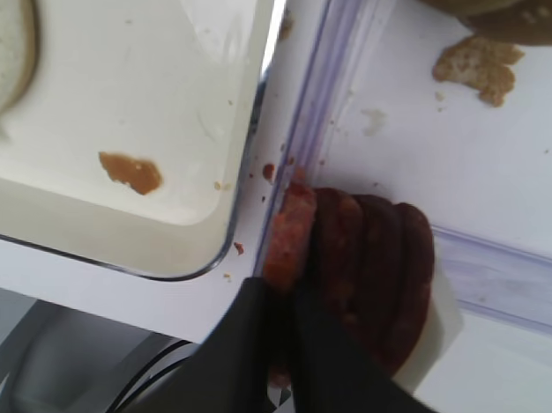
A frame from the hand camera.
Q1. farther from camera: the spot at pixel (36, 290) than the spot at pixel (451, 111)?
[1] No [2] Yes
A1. 2

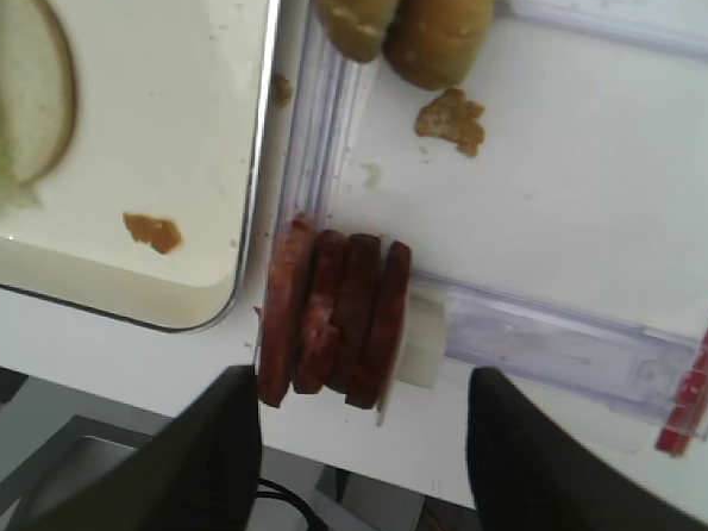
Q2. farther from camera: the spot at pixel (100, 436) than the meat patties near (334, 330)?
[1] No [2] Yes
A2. 2

